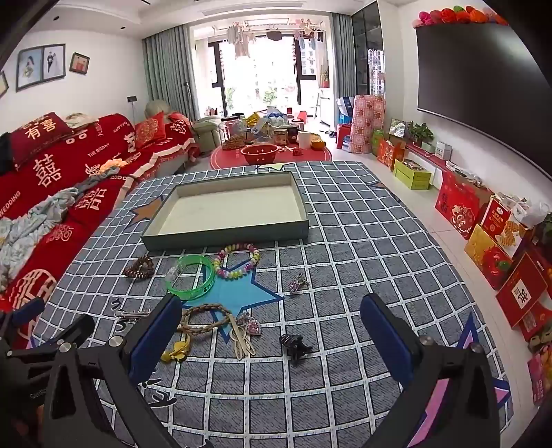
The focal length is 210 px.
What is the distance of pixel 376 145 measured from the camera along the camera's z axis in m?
2.193

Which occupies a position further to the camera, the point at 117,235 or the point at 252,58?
the point at 252,58

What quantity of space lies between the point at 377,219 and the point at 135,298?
1.437 feet

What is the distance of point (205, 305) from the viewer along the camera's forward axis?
0.805 ft

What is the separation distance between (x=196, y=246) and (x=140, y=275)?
0.358ft

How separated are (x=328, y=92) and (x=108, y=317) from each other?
448.4 cm

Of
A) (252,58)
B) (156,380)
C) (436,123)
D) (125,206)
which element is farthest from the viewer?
(252,58)

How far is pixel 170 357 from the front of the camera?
0.626 feet

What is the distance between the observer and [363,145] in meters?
2.333

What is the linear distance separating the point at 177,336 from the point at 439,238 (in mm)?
1552

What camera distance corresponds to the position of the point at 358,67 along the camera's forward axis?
2.305m

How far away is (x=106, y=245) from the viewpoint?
1.219 ft

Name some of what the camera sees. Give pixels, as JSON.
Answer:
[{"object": "wall-mounted television", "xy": [479, 72]}]

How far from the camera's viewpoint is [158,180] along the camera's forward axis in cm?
63.3

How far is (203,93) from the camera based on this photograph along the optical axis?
319.9cm

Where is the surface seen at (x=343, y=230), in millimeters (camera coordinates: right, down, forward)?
(127, -9, 352)

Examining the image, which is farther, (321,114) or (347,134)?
(321,114)

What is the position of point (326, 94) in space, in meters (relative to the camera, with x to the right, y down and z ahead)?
(1.145, -2.866, 3.512)
